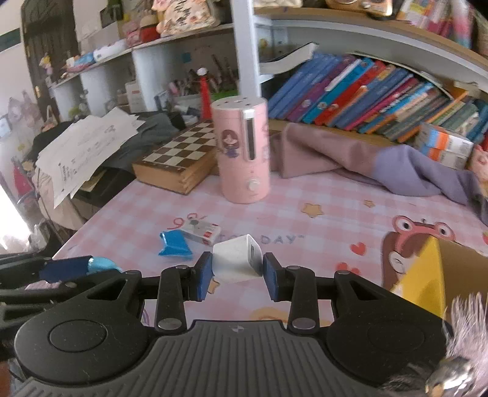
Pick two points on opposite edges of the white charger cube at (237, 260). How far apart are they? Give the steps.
Real size ~ 2.6 cm
Endpoints: (232, 238), (242, 281)
Size in the image = sqrt((242 - 232)**2 + (281 - 238)**2) = 44 px
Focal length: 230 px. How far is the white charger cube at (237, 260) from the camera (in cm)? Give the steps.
Depth = focal length * real size / size in the image = 230 * 2.6 / 44 = 13.6 cm
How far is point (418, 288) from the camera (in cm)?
14.6
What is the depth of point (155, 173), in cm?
43.0
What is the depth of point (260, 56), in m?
0.494
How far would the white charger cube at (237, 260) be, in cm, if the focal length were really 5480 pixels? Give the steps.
Depth = focal length * real size / size in the image = 5480 * 2.6 / 44 = 323.8 cm
